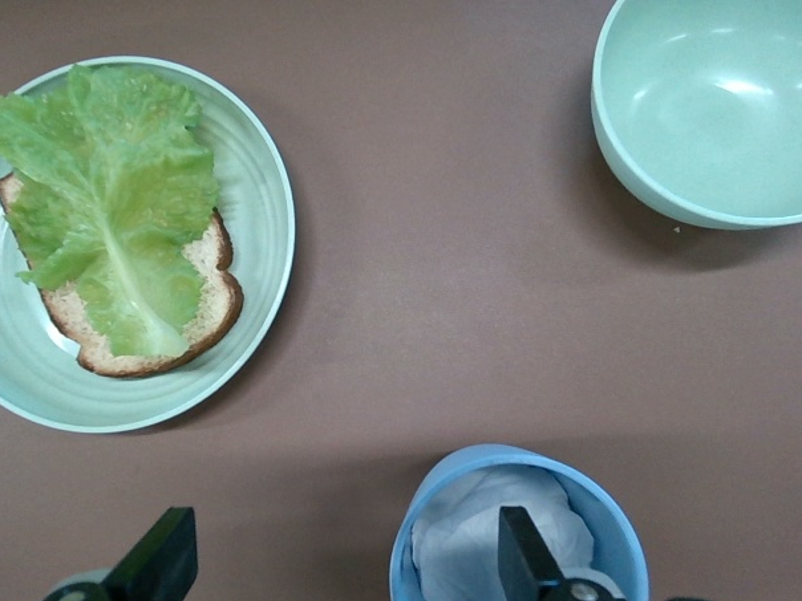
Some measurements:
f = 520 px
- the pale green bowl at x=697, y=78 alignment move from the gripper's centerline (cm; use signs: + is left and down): (-17.1, -17.8)
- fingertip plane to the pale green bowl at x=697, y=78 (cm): 11.1
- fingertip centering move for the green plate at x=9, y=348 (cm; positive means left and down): (+19.0, -3.9)
